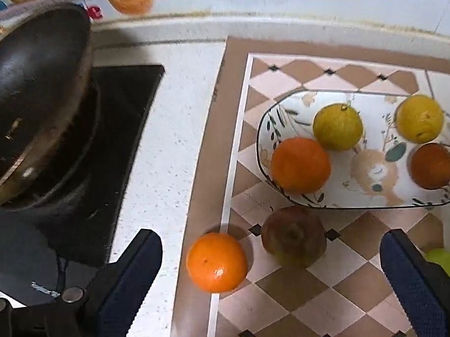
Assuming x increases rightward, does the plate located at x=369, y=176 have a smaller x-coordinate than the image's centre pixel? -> no
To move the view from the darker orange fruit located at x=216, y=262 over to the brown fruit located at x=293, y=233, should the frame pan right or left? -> right
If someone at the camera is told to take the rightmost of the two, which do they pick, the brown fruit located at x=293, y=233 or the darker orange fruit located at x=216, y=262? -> the brown fruit
